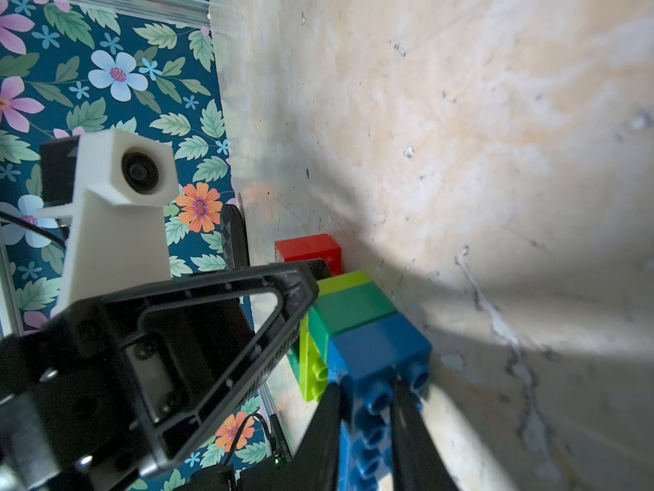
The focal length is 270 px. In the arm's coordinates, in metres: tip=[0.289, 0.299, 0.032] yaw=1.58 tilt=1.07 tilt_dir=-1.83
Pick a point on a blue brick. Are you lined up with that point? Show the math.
Blue brick: at (374, 349)
Going straight down, the gripper lands at: (415, 371)
Offset right in the image ≈ 0.001 m
Offset up in the image ≈ 0.016 m
Image right, in the arm's axes = (cos(yaw), sin(yaw)) = (cos(1.58), sin(1.58)) = (-0.009, 1.000)
Image up, in the arm's axes = (-sin(yaw), cos(yaw)) = (-1.000, -0.009)
Move = offset right × image right + offset up × image up = 0.001 × (-0.009, 1.000) + 0.016 × (-1.000, -0.009) = (-0.016, 0.001) m
Goal = tip + move = (0.289, 0.299) + (-0.016, 0.001) = (0.273, 0.300) m
Length of the move = √((-0.016)² + 0.001²) = 0.016 m
Lined up (within 0.02 m)? 0.016 < 0.02, so yes
